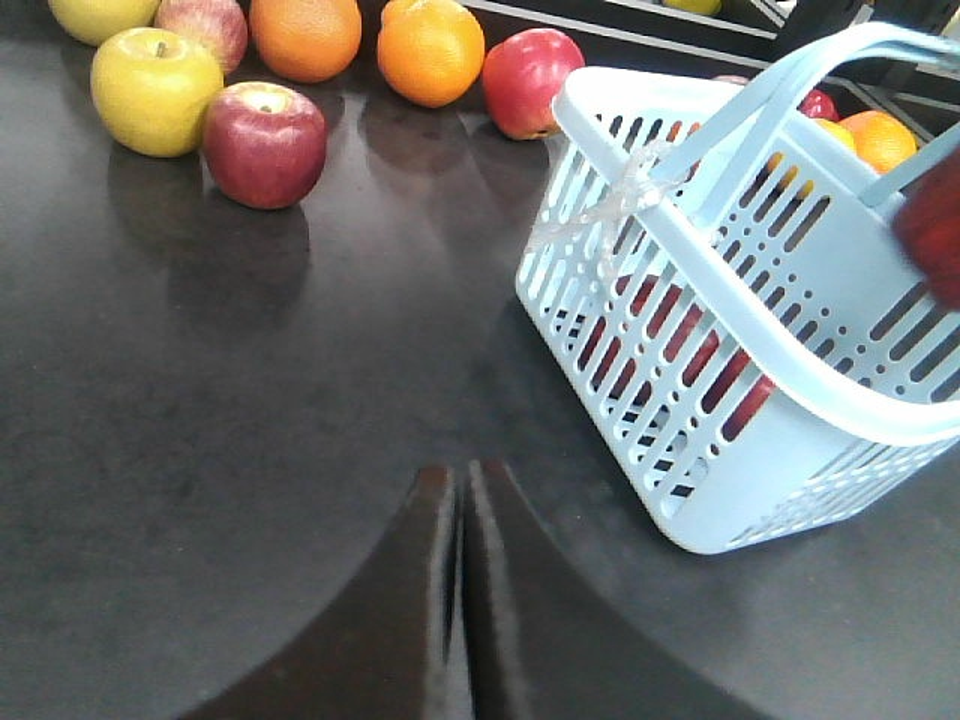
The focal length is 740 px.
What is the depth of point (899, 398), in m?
0.444
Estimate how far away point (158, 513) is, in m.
0.329
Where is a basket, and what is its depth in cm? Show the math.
Pixel: (705, 452)
Opposite edges: (738, 86), (738, 548)
Apparent size = 548 - 86 = 462 px
Real size ≈ 23.1 cm
Distance from the camera = focal length * real size / apparent size = 740 * 23.1 / 462 = 37.0 cm
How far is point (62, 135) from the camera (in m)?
0.505
